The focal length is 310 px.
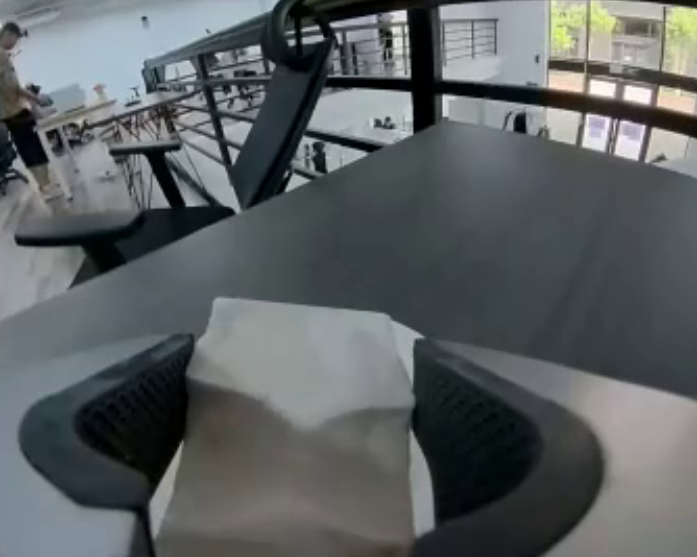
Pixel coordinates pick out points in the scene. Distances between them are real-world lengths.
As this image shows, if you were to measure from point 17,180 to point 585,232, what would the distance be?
19.327ft

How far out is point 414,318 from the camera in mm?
211

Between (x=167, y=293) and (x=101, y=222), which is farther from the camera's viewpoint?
(x=101, y=222)

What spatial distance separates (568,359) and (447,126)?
40.7 centimetres

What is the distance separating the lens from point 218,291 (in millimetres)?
235

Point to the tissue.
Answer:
(295, 462)

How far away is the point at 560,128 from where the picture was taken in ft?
22.06

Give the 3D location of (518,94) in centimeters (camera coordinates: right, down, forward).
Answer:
(31.8, -30.8, 47.7)

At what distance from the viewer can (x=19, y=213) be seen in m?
2.18

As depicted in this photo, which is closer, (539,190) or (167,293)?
(167,293)

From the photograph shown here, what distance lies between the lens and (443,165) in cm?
36.2

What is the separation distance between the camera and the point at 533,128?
22.682ft

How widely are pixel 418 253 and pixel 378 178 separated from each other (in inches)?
5.32

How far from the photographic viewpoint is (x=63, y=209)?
83.86 inches

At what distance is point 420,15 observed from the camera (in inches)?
19.20

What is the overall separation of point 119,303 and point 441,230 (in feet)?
0.91

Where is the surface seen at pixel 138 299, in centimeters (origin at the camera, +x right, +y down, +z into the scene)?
(-16.7, 2.4, 22.8)

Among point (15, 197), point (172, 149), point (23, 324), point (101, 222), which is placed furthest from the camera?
point (15, 197)
